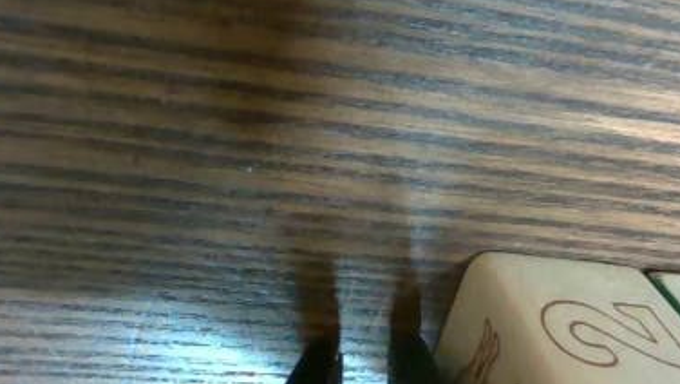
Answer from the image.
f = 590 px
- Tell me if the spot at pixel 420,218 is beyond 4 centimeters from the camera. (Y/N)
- Y
